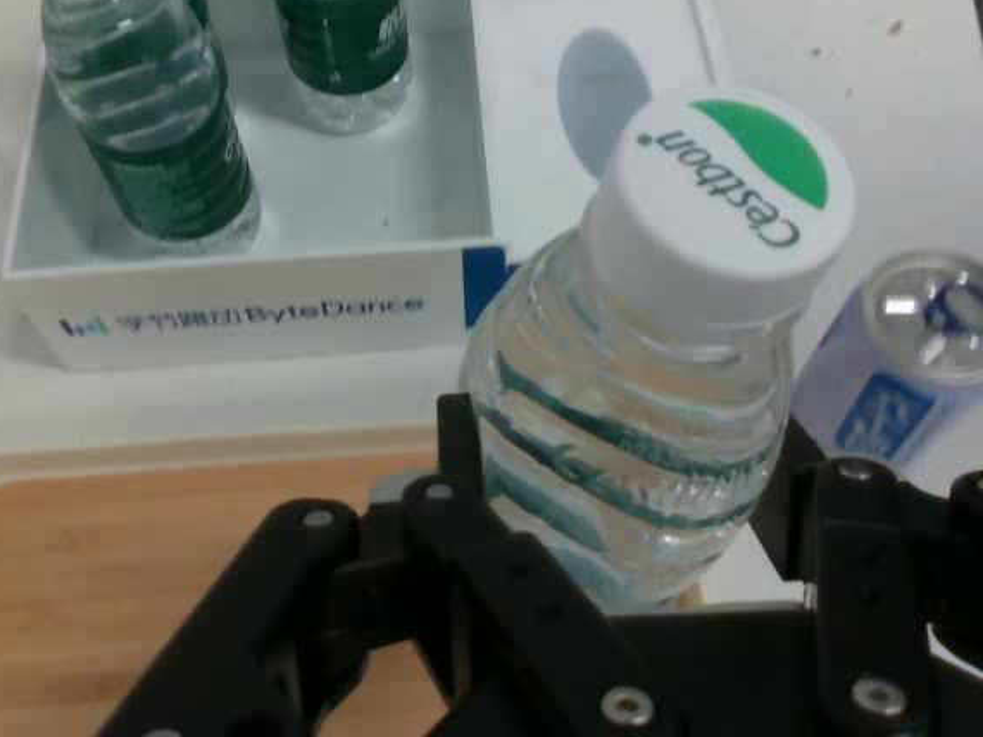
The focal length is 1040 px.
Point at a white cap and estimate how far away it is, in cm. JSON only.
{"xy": [716, 223], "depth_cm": 13.2}
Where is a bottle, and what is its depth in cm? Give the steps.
Pixel: (133, 73)
Opposite edges: (61, 98), (210, 51)
Size in pixels = √((210 - 61)² + (98 - 51)²) = 156 px
True size ≈ 5.8 cm
Distance = focal length · true size / size in pixels = 1040 · 5.8 / 156 = 38.7 cm
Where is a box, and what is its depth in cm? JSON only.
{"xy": [559, 16], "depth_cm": 46.4}
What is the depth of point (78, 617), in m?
0.413
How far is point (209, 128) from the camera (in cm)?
41.8
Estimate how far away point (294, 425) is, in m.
0.454
